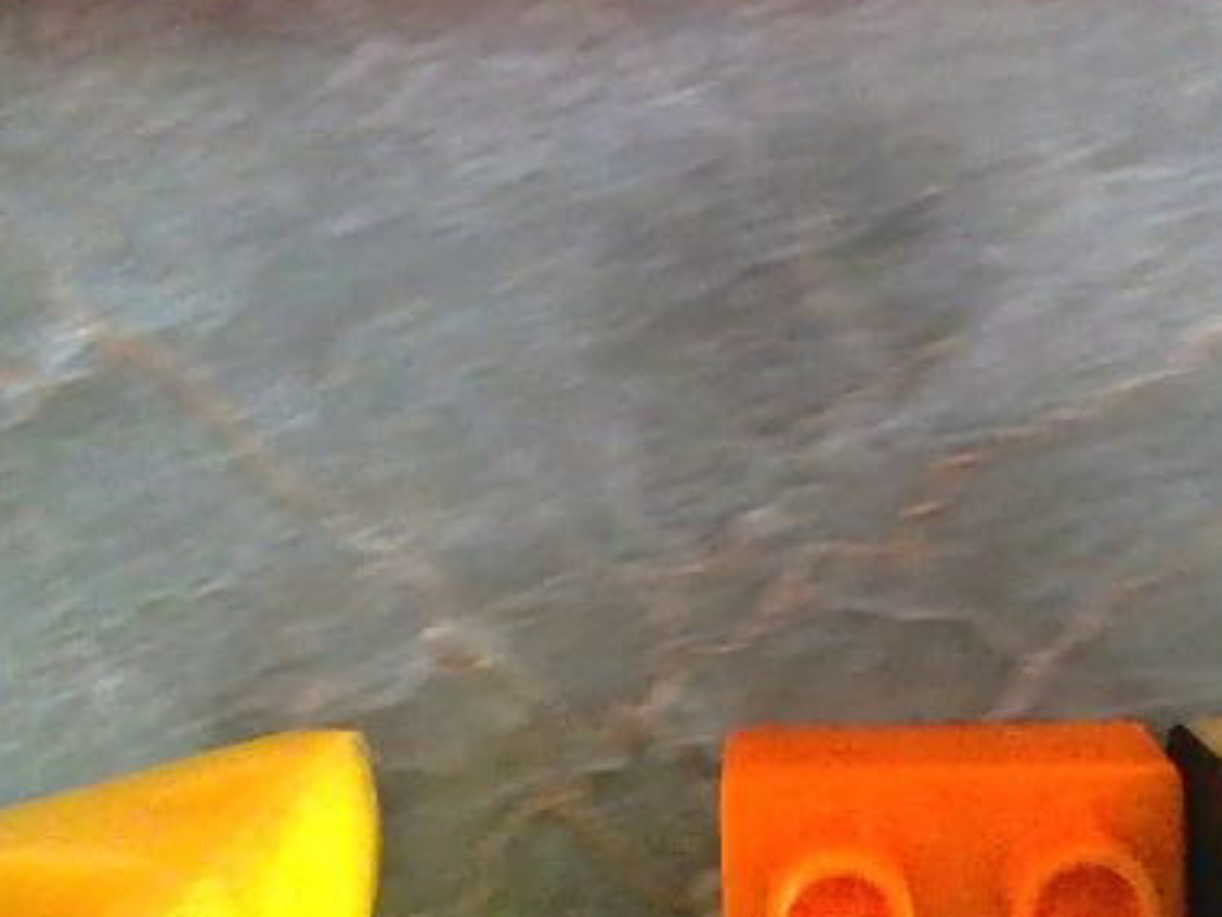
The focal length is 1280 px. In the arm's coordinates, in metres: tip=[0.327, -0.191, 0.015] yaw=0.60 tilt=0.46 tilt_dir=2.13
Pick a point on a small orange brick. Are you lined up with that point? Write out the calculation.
Small orange brick: pixel (953, 899)
Spot straight below the gripper: (747, 791)
Gap right in the image ≈ 0.014 m
Gap up in the image ≈ -0.004 m
Image right, in the arm's axes = (cos(yaw), sin(yaw)) = (cos(0.60), sin(0.60)) = (0.825, 0.565)
Image up, in the arm's axes = (-sin(yaw), cos(yaw)) = (-0.565, 0.825)
Move = gap right * image right + gap up * image up = 0.014 * (0.825, 0.565) + (-0.004) * (-0.565, 0.825) = (0.014, 0.005) m
Target = tip + move = (0.327, -0.191) + (0.014, 0.005) = (0.341, -0.186) m
Distance to move = sqrt(0.014^2 + 0.005^2) = 0.015 m
Lined up (within 0.02 m)? 0.015 < 0.02, so yes
